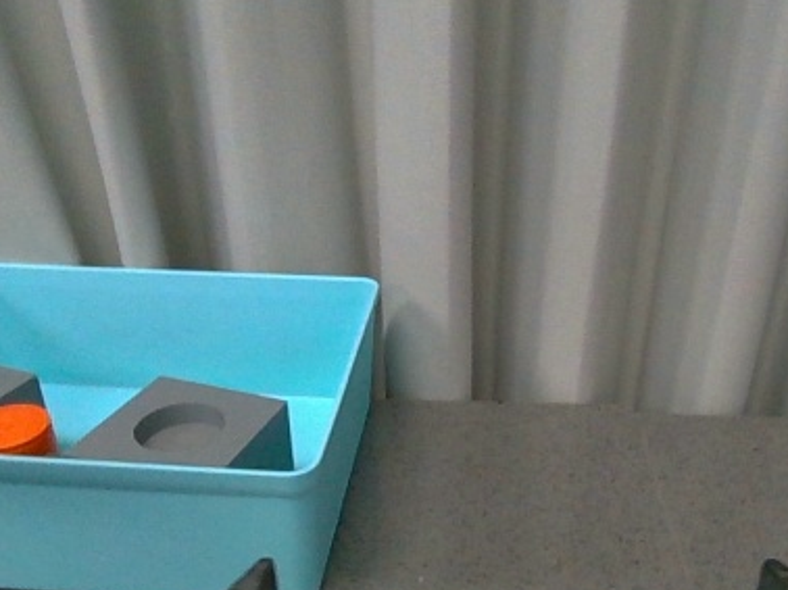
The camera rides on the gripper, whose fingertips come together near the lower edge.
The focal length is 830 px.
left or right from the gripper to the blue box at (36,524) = left
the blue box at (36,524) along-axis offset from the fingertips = 26.0 centimetres
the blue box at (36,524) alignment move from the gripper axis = 21.5 centimetres to the left, then 20.4 centimetres down
